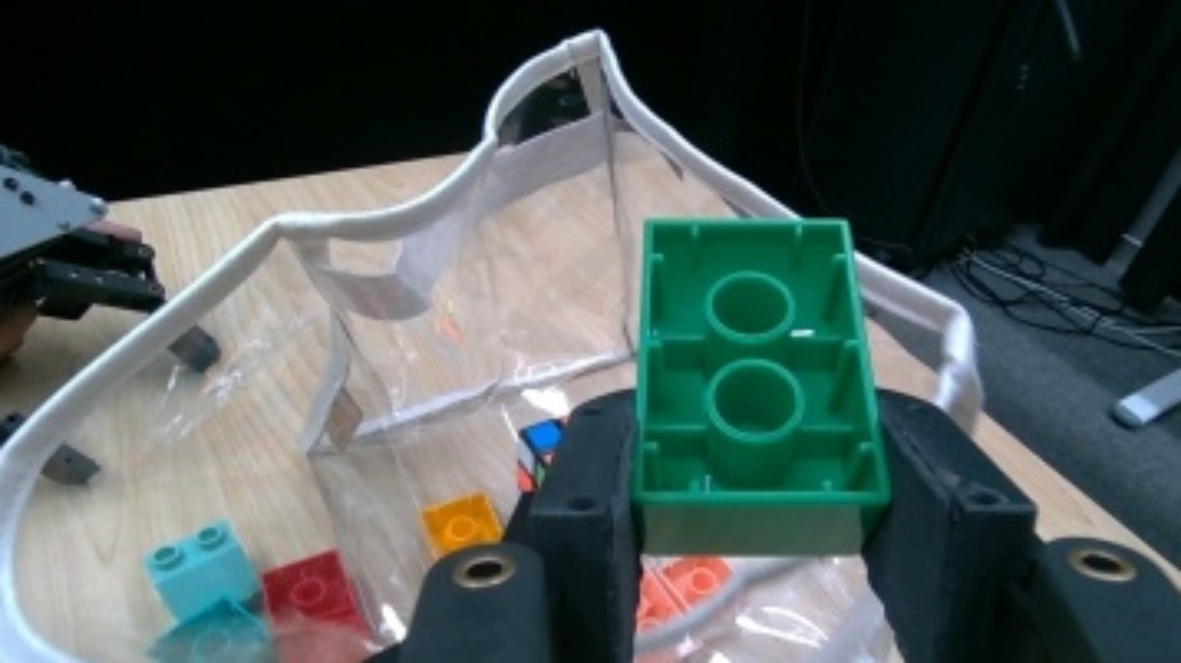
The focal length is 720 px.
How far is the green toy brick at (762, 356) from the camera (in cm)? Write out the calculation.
Real span ≈ 4.7 cm
Edges: (762, 219), (762, 555)
Apparent span = 555 - 219 = 336 px
Distance from the camera = focal length * real span / apparent span = 720 * 4.7 / 336 = 10.1 cm
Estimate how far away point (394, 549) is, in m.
0.34
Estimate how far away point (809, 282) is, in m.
0.11
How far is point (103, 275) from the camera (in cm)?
36.5
